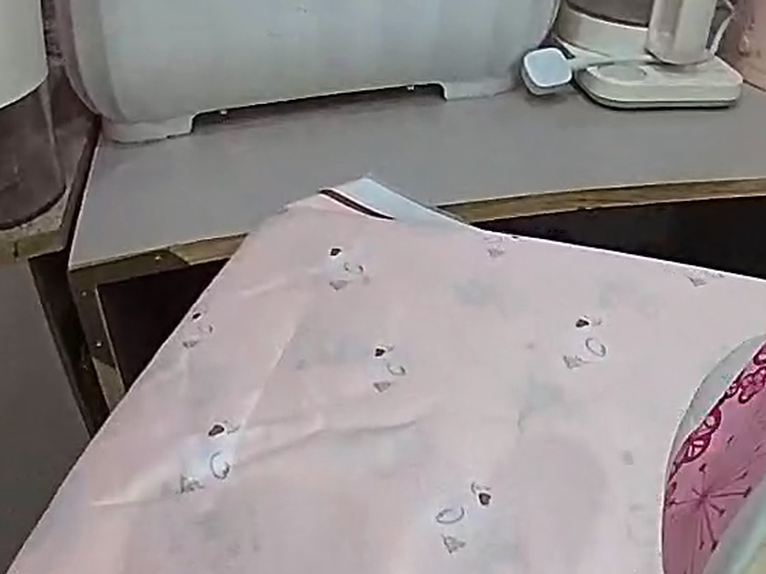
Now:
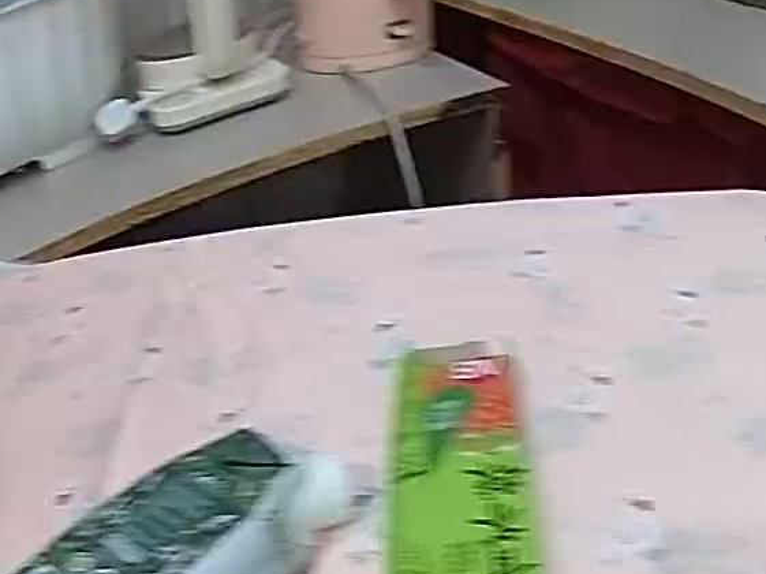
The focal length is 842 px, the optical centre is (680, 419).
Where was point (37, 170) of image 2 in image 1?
[434, 96]
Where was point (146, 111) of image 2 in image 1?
[582, 72]
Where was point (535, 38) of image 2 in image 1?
out of view
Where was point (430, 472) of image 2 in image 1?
out of view
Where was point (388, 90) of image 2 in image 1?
out of view
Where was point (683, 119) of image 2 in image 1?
out of view
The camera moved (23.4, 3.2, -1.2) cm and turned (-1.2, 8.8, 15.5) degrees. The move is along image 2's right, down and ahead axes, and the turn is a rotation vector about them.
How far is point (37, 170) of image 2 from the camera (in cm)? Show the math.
Match in image 1: (434, 96)
Lens distortion: too large to triangulate
Depth ≈ 56.1 cm
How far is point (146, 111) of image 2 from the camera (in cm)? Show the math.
Match in image 1: (582, 72)
Lens distortion: too large to triangulate
Depth ≈ 61.1 cm
